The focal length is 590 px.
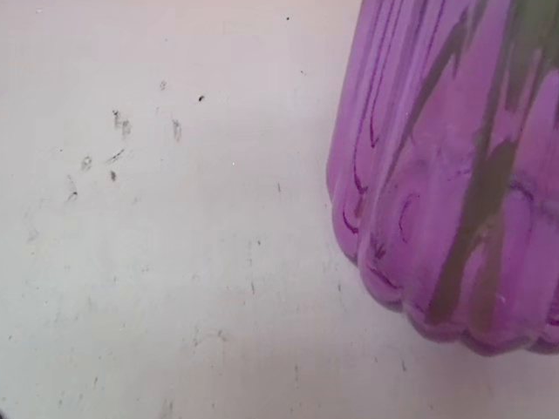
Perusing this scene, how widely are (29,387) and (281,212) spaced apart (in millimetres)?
101

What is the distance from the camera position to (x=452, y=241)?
0.172 metres

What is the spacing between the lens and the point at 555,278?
0.536 feet

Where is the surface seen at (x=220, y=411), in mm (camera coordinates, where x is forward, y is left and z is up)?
(189, 18, -55)

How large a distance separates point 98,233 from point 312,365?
0.095 m

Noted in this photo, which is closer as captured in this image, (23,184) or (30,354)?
(30,354)

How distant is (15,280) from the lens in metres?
0.218

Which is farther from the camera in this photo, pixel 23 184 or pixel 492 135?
pixel 23 184

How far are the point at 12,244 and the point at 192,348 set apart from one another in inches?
3.30

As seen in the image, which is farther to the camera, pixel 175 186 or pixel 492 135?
pixel 175 186

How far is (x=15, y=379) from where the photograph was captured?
0.196 metres

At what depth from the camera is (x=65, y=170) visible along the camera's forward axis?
0.250 metres

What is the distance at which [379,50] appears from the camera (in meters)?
0.169

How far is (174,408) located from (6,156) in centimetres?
13.5

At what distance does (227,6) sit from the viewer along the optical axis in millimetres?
318

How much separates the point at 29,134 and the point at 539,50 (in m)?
0.219

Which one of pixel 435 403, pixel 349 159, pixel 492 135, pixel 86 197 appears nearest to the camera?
pixel 492 135

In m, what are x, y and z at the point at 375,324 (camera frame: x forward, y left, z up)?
(0.204, -0.032, -0.034)

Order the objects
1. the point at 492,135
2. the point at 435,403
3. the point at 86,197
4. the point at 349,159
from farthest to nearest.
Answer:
the point at 86,197 → the point at 349,159 → the point at 435,403 → the point at 492,135

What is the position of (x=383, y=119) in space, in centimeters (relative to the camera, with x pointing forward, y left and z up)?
(18.3, -3.2, 2.7)

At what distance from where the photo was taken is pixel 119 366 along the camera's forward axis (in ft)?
0.648

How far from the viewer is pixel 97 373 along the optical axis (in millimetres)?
196

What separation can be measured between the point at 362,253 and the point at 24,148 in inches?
6.12
